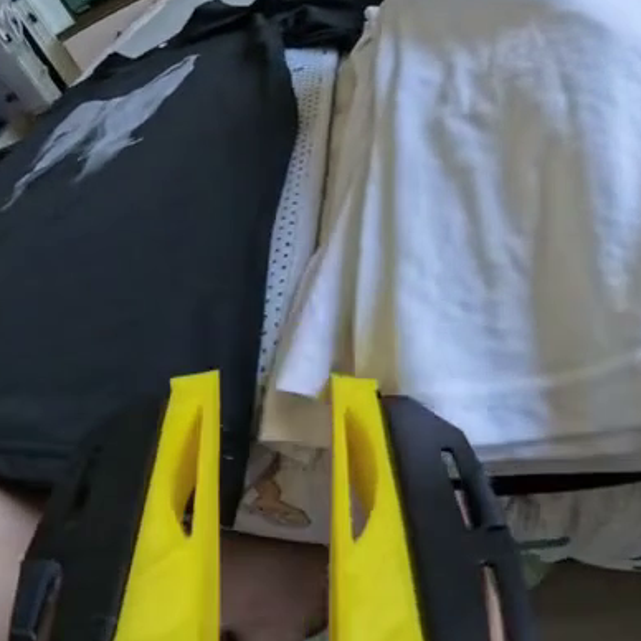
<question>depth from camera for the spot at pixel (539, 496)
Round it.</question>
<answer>0.23 meters.</answer>
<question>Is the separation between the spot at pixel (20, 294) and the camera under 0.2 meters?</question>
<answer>No.</answer>
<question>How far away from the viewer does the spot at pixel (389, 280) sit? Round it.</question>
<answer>0.22 meters.</answer>
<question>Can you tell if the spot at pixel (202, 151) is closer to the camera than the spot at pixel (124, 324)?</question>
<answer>No.</answer>
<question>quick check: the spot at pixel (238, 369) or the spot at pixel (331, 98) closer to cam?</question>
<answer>The spot at pixel (238, 369).</answer>
